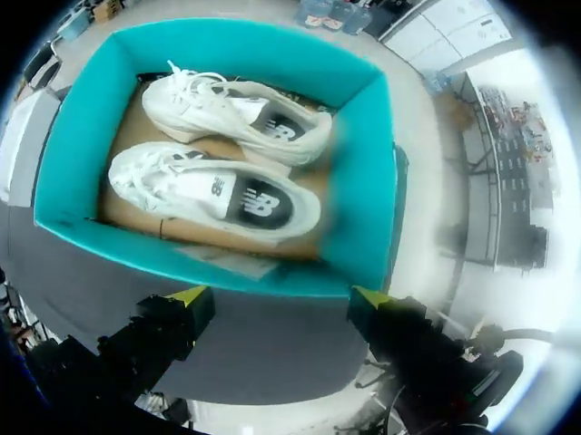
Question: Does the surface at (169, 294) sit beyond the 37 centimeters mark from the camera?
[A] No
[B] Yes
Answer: A

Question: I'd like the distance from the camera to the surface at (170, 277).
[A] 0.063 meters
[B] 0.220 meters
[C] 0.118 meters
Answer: C

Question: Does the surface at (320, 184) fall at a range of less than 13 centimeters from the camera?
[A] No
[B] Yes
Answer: A

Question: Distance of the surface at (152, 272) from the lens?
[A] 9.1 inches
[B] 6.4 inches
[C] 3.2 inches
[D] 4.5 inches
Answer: D

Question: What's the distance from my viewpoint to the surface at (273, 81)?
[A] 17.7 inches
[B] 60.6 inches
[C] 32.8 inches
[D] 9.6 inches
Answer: D

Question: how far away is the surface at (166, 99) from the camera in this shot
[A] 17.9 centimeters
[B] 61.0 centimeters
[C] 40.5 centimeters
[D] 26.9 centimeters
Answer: A

